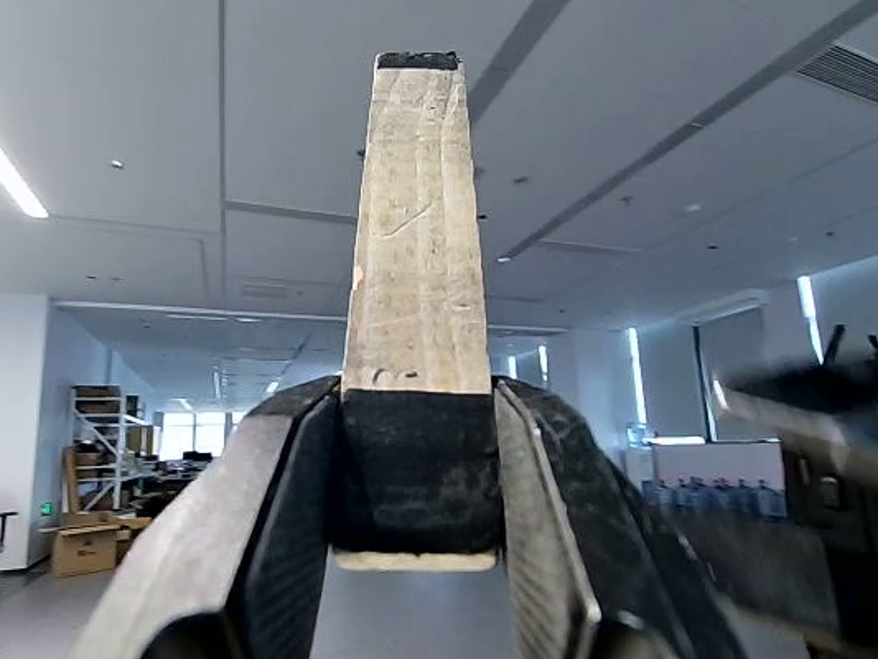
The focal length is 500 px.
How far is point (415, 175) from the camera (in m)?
0.135
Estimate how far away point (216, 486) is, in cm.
6.4
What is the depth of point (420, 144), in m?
0.142
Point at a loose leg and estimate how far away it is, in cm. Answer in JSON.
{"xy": [415, 224], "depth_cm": 12.5}
